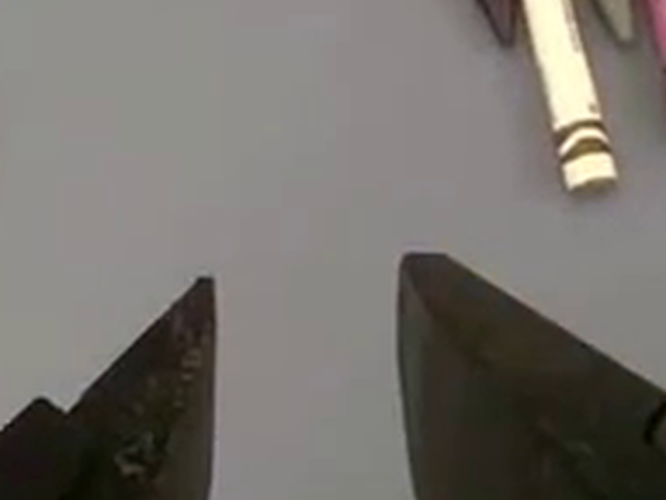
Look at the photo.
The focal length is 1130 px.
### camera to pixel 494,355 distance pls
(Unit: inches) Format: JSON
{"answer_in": 3.5}

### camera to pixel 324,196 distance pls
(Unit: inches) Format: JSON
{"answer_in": 8.3}

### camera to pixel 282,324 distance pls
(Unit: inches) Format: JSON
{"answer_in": 8.2}

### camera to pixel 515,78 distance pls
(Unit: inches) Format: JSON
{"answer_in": 8.4}

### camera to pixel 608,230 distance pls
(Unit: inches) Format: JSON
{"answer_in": 8.1}

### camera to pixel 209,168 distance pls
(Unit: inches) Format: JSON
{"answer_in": 8.4}

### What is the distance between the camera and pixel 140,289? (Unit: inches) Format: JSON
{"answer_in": 8.3}

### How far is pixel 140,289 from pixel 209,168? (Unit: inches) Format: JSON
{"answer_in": 1.0}

